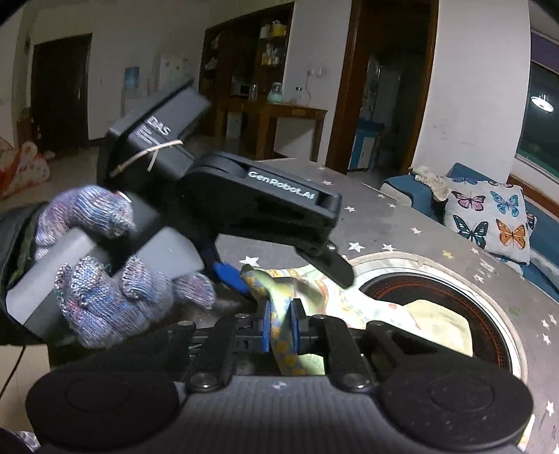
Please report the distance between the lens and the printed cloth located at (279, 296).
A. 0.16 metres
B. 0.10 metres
A
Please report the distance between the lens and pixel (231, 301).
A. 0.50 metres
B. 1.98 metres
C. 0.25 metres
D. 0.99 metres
C
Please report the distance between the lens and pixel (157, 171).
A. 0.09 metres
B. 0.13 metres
B
